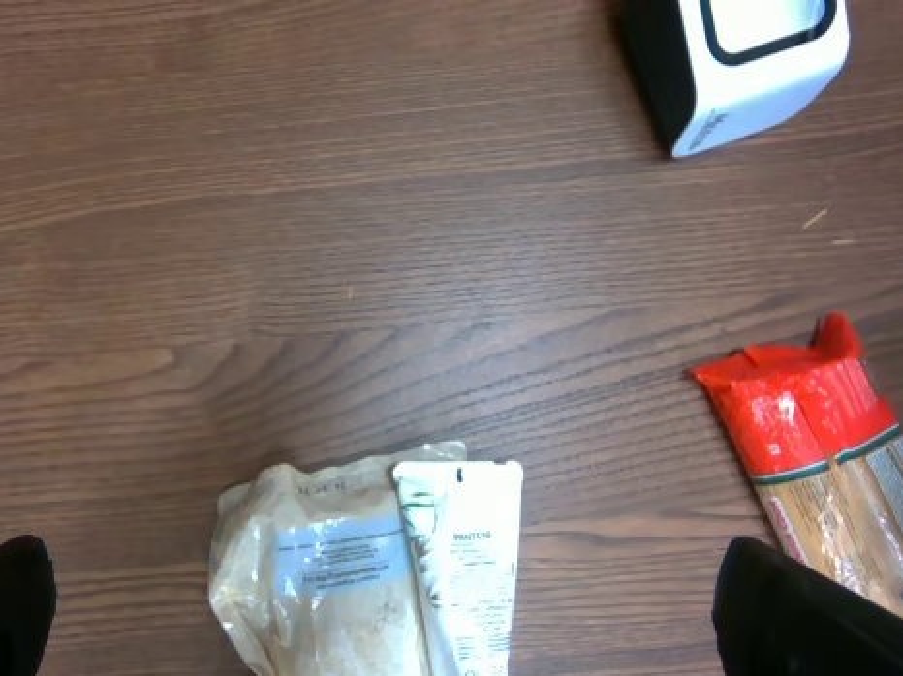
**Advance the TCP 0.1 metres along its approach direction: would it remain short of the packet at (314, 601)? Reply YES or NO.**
YES

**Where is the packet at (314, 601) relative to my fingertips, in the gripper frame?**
left: 1.2 inches, down: 7.4 inches and forward: 6.4 inches

